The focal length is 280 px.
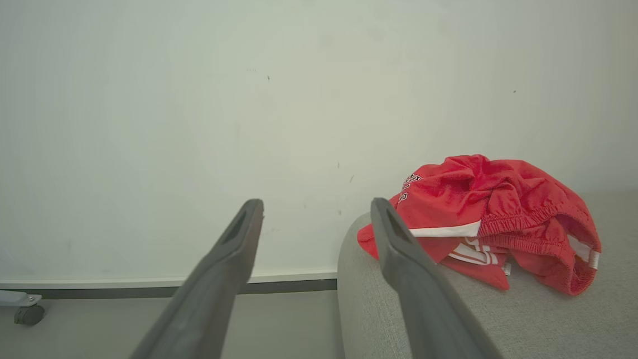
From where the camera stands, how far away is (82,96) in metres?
0.619

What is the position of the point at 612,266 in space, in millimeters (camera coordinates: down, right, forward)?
(104, 359, 298)

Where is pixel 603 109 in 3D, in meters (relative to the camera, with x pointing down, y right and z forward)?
(-0.169, 0.674, 0.608)

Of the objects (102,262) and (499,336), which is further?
(102,262)

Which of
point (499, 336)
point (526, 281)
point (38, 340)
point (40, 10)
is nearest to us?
point (499, 336)

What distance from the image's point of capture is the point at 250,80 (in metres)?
0.607

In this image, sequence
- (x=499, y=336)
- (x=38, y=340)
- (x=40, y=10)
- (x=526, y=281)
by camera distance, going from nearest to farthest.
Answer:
(x=499, y=336) < (x=526, y=281) < (x=40, y=10) < (x=38, y=340)

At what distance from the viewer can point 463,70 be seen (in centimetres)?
59.5

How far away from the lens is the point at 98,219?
2.338 ft

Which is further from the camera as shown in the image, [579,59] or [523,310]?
[579,59]

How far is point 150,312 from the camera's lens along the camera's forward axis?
2.392 feet

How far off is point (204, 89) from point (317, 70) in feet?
0.816

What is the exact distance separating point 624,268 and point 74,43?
1.009m

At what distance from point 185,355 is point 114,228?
33.53 inches

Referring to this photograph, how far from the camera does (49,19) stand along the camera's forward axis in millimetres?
558

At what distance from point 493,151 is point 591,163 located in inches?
10.66

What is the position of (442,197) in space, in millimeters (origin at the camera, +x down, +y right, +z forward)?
(21, 144, 311)

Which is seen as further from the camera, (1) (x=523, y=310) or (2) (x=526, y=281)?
(2) (x=526, y=281)

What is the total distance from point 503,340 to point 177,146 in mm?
699

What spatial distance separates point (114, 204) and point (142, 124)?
0.234 meters

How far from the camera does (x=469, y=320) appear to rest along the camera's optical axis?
0.059 m

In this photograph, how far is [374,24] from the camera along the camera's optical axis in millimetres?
570

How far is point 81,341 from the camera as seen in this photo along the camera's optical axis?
653 mm
